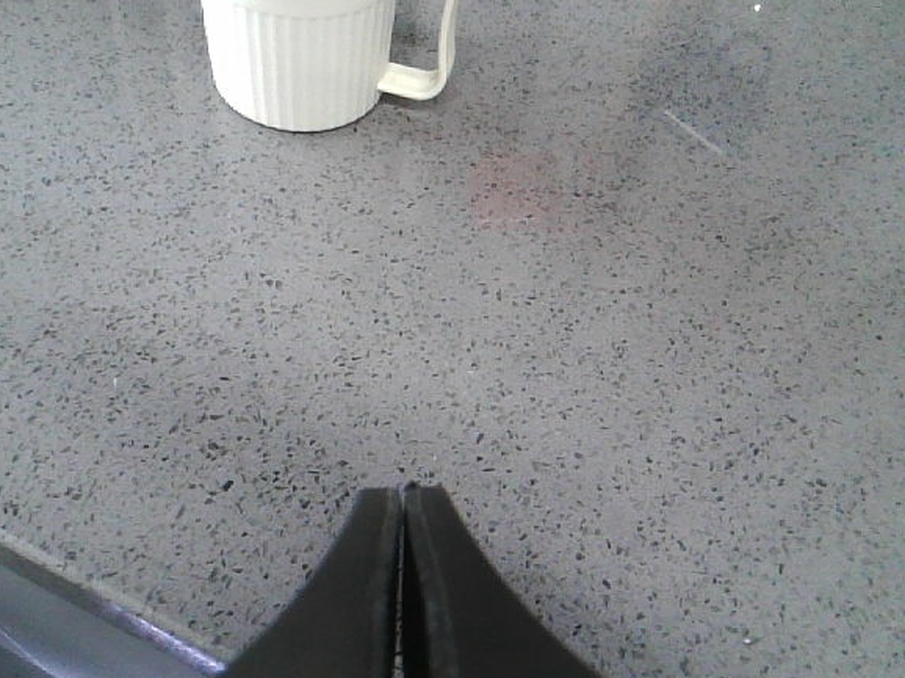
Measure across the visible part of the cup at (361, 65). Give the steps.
True size ≈ 9.8 cm
Endpoints: (212, 65), (451, 65)
Apparent size = 451 − 212 = 239 px
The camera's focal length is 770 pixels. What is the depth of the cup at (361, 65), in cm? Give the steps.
Depth = focal length × true size ÷ apparent size = 770 × 9.8 ÷ 239 = 31.6 cm
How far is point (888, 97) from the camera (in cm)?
38.4
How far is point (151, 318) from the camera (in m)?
0.27
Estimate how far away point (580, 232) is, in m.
0.31
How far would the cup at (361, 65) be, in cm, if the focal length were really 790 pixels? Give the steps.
Depth = focal length × true size ÷ apparent size = 790 × 9.8 ÷ 239 = 32.4 cm
